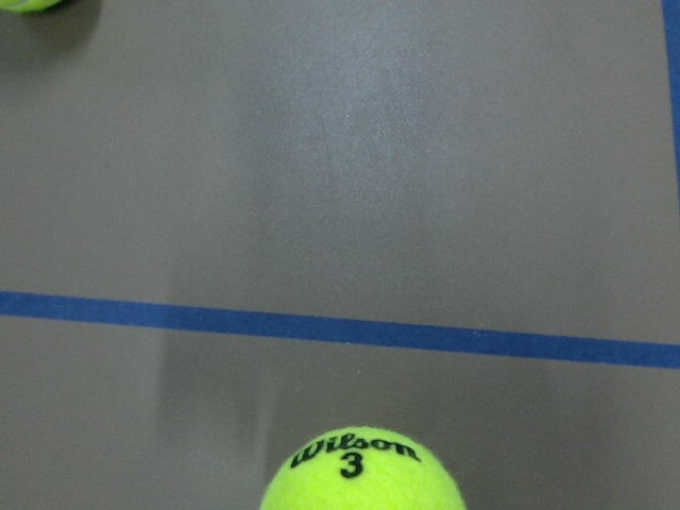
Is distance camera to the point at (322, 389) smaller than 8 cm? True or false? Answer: false
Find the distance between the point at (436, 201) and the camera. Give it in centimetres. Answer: 22.0 cm
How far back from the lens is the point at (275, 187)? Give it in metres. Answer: 0.219 m
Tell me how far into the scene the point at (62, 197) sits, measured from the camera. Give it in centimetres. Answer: 21.6 cm
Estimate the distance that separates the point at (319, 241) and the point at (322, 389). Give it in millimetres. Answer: 62 mm
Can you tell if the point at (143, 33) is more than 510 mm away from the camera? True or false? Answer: false
